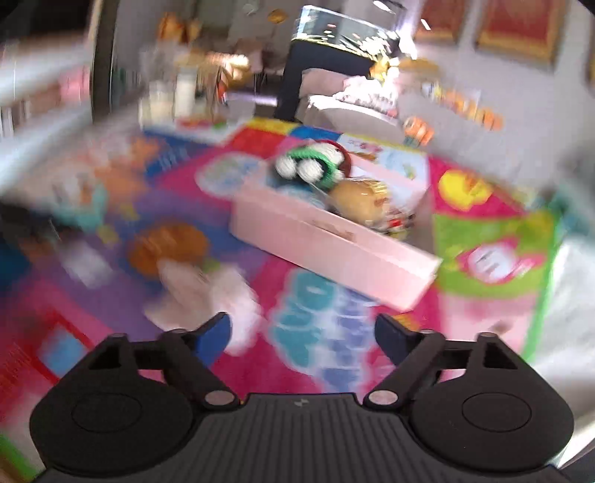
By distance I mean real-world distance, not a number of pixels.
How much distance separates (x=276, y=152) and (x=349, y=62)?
2149mm

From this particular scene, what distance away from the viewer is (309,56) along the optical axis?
1.975m

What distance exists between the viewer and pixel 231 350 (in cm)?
19.6

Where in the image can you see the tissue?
[208, 293]

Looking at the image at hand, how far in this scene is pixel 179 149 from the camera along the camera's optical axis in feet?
1.437

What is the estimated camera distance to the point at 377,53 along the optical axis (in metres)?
2.060

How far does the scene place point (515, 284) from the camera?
0.290 meters

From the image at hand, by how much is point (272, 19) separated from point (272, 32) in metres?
0.287

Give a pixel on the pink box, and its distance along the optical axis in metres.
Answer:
[327, 242], 0.257 metres

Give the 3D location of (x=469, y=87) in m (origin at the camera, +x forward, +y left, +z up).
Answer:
(1.327, -1.088, 1.061)

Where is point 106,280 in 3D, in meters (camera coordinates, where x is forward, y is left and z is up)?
(0.207, 0.179, -0.027)

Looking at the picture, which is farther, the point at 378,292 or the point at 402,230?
the point at 402,230

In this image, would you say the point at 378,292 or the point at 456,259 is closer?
the point at 378,292

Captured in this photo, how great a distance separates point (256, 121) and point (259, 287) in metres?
0.462

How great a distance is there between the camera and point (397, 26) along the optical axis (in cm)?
206.9

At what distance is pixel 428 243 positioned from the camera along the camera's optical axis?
275 millimetres

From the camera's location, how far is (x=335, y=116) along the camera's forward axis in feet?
4.607

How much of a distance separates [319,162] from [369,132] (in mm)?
1149
